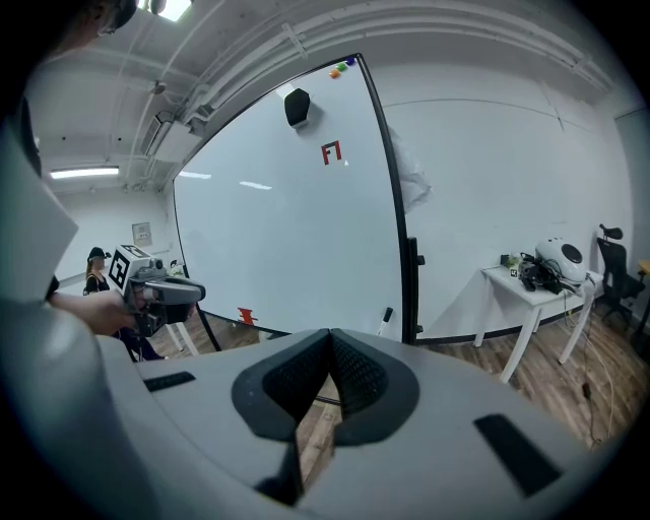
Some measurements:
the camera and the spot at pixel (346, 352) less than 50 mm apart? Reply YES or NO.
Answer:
NO
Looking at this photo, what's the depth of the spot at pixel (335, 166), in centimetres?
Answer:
35.9
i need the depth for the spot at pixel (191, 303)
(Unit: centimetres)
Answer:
21.2
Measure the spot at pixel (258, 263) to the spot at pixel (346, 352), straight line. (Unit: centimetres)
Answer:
51.7
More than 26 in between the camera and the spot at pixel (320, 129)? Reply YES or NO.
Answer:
NO
